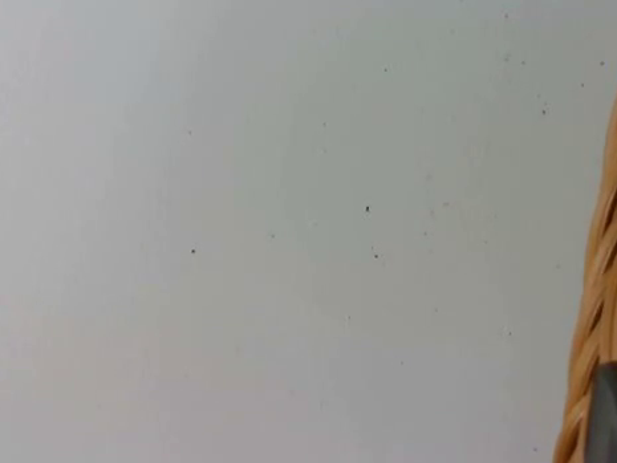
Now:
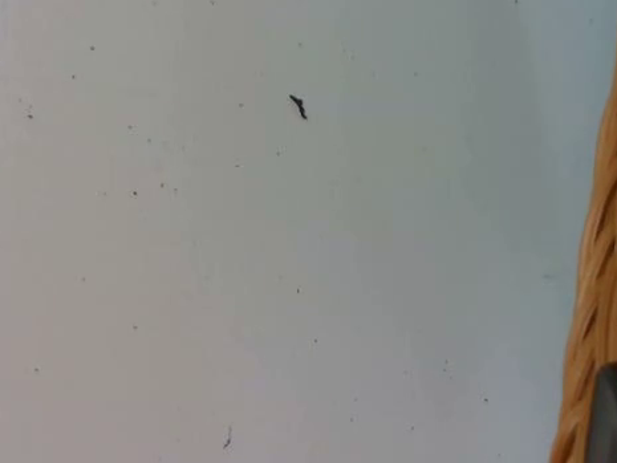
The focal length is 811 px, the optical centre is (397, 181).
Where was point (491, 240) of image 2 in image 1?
out of view
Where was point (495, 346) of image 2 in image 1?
out of view
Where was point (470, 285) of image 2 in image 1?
out of view
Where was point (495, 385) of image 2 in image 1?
out of view
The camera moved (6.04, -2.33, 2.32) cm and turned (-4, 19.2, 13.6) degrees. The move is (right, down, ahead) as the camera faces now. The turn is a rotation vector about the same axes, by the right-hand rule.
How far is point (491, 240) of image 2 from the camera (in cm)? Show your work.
Match in image 1: out of view, so can't triangulate
Estimated depth ≈ 34.4 cm
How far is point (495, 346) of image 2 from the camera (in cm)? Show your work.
Match in image 1: out of view, so can't triangulate
Estimated depth ≈ 33.0 cm
